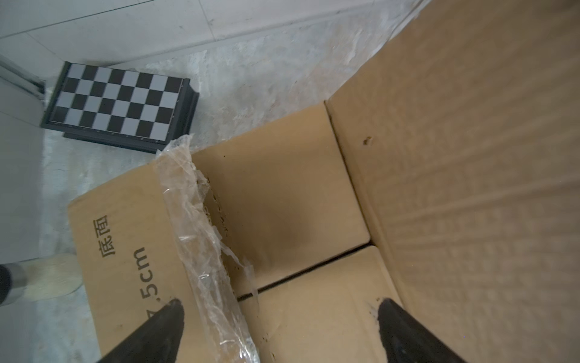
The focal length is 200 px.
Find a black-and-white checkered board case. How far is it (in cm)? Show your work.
Pixel: (119, 103)
Edges: (53, 94), (192, 120)
Span in pixels = sqrt((192 - 53)**2 + (120 - 94)**2) = 141 px
Real span ~ 25.1 cm
Depth = focal length * real span / span in pixels = 200 * 25.1 / 141 = 35.6 cm
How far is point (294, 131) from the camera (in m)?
0.155
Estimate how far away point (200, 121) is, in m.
0.377
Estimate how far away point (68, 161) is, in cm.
38.4
